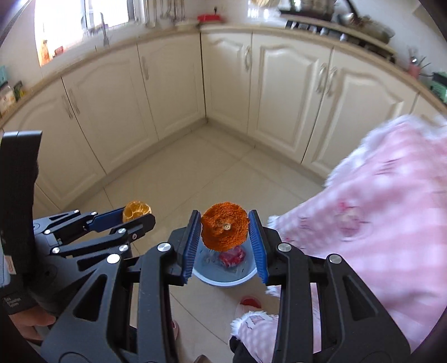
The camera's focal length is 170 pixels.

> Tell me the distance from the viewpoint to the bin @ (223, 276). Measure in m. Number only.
0.608
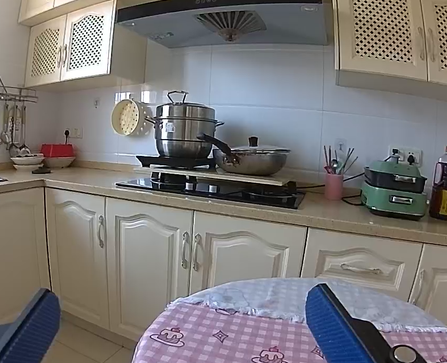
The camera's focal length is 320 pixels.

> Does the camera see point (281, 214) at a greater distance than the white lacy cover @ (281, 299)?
Yep
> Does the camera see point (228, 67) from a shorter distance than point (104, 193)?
Nope
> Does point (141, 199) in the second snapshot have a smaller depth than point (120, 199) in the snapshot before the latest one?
Nope
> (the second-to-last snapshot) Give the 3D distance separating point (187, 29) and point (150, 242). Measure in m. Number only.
1.213
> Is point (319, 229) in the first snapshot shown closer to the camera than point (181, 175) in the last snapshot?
Yep
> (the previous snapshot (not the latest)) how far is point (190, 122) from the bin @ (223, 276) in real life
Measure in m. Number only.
1.049
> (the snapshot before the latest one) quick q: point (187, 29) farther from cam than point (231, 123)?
Nope
